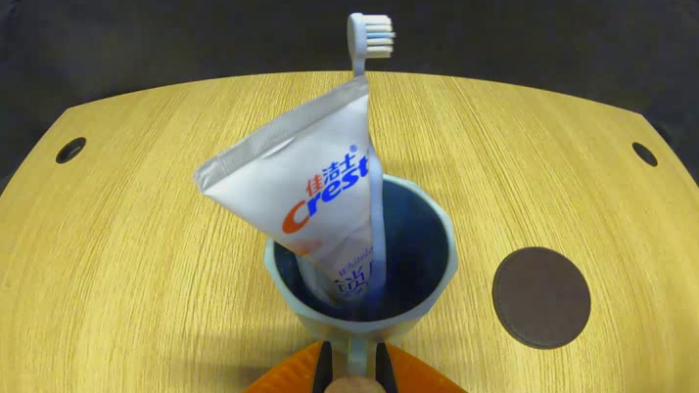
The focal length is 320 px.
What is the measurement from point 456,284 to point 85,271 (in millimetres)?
324

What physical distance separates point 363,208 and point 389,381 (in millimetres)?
79

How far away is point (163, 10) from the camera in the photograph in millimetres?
283

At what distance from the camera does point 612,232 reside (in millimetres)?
236

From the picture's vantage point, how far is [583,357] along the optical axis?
16.1 cm

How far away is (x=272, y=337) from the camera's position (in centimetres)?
18.6

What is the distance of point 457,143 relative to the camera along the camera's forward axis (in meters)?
0.310

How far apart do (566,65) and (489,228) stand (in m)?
0.363

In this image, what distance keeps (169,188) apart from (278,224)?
23.6 centimetres

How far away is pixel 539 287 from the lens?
0.203 meters

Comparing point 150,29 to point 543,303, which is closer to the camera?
point 543,303

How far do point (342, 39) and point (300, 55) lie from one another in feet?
0.205

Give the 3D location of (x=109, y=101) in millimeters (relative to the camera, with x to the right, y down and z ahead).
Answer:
(-402, -190, 390)

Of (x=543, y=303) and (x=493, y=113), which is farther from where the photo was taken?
(x=493, y=113)

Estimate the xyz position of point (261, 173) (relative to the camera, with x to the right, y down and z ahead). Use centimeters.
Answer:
(-2.3, -0.7, 8.0)

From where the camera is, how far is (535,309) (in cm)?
19.2

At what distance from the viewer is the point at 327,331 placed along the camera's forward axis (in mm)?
127

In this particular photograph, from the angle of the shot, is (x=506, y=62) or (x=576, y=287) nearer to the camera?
(x=576, y=287)

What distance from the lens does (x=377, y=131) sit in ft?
1.058

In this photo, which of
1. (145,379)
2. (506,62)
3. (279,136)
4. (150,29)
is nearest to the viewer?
(279,136)

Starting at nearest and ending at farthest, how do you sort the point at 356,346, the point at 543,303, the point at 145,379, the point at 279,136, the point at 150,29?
the point at 279,136 < the point at 356,346 < the point at 145,379 < the point at 543,303 < the point at 150,29

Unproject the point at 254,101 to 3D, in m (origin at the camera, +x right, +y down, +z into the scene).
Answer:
(-0.117, -0.135, 0.359)

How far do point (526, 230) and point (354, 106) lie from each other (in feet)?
0.733
